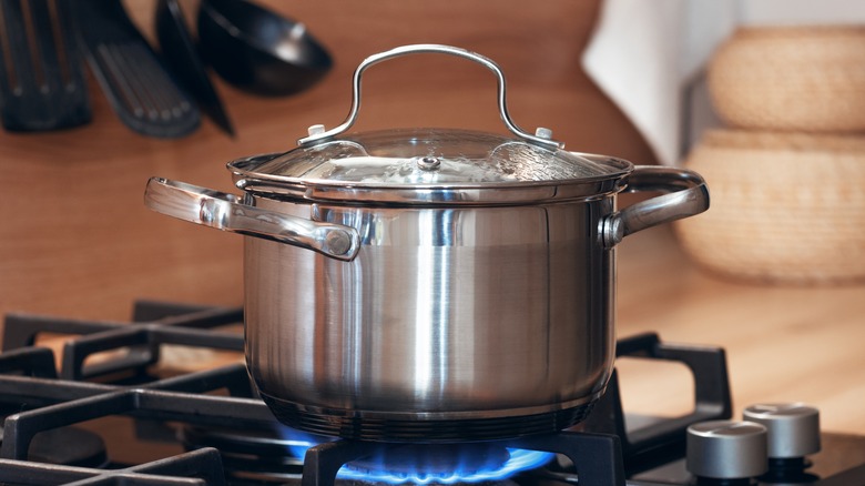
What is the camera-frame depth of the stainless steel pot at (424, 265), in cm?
135.8
